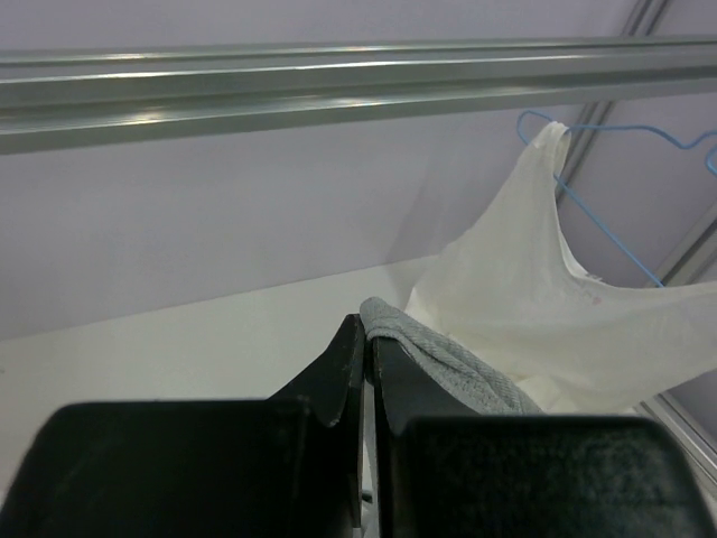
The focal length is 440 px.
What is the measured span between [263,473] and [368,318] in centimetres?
10.9

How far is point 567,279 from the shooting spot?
1.718 feet

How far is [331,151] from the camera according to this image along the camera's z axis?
0.606 meters

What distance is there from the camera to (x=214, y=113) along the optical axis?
195mm

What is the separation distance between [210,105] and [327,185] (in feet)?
1.496

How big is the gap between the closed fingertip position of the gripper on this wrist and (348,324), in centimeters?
1.6

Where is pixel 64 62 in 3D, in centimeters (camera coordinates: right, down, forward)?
(-11.8, -8.2, 17.0)

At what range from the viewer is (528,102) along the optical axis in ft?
0.856

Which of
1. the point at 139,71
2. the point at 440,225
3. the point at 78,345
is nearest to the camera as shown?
the point at 139,71

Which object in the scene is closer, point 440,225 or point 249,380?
point 249,380

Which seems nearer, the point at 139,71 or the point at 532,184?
the point at 139,71

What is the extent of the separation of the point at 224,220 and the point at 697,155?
2.202ft

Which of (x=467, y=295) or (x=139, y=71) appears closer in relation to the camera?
(x=139, y=71)

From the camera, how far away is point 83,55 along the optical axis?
0.564 ft

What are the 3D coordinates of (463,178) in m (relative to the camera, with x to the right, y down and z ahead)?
(0.169, -0.155, 0.748)

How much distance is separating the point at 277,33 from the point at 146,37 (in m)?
0.131

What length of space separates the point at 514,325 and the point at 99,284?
588mm

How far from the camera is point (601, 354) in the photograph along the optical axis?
1.671 feet

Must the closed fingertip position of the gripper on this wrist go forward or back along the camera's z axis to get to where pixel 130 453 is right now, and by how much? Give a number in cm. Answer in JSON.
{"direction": "back", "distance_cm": 11.7}

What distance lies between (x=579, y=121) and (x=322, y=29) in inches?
19.51

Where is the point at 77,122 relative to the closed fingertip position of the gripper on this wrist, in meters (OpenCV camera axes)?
(-0.119, -0.080, 0.029)

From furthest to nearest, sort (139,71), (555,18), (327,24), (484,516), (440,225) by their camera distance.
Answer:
1. (440,225)
2. (555,18)
3. (327,24)
4. (139,71)
5. (484,516)

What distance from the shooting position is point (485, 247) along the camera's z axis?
623 mm

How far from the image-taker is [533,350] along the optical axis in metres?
0.597

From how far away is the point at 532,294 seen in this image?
0.578 meters

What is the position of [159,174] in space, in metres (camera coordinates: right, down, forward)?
(-0.251, -0.117, 0.533)

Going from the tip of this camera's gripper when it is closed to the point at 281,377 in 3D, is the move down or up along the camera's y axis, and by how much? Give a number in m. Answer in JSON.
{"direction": "down", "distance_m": 0.139}
